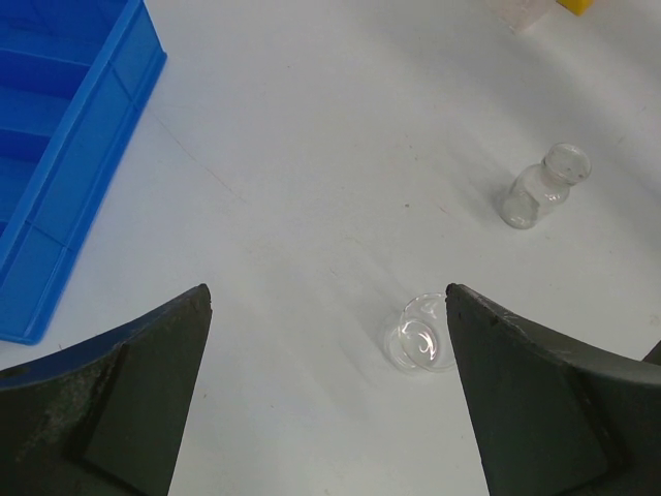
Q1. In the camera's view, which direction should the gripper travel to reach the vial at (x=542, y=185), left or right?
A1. Right

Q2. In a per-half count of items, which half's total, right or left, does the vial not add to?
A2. Left

